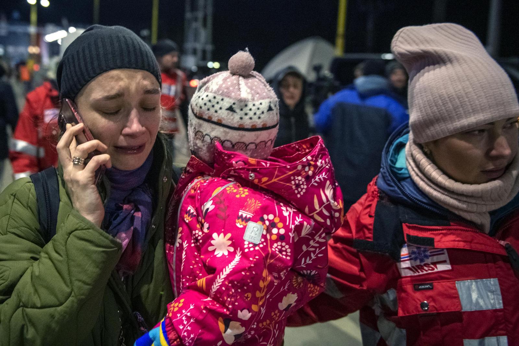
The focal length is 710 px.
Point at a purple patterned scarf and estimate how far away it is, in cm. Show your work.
Location: (128, 213)
Opposite edges: (126, 274), (129, 171)
Apparent size = √((129 − 126)² + (274 − 171)²) = 103 px
Real size ≈ 18.7 cm
Depth = focal length × real size / apparent size = 710 × 18.7 / 103 = 128.9 cm
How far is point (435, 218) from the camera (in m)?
1.420
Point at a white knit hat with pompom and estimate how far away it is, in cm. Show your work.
Location: (233, 112)
Opposite edges: (211, 163), (253, 59)
Apparent size = √((253 − 211)² + (163 − 59)²) = 112 px
Real size ≈ 20.5 cm
Depth = focal length × real size / apparent size = 710 × 20.5 / 112 = 130.0 cm
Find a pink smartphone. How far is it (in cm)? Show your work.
Location: (82, 137)
Opposite edges: (62, 99), (102, 176)
Apparent size = √((102 − 62)² + (176 − 99)²) = 87 px
Real size ≈ 15.4 cm
Depth = focal length × real size / apparent size = 710 × 15.4 / 87 = 125.7 cm
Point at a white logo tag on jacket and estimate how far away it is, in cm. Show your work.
Location: (422, 260)
Opposite edges: (397, 263), (448, 259)
Apparent size = √((448 − 397)² + (263 − 259)²) = 51 px
Real size ≈ 10.0 cm
Depth = focal length × real size / apparent size = 710 × 10.0 / 51 = 139.2 cm
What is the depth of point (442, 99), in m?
1.382
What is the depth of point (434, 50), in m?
1.405
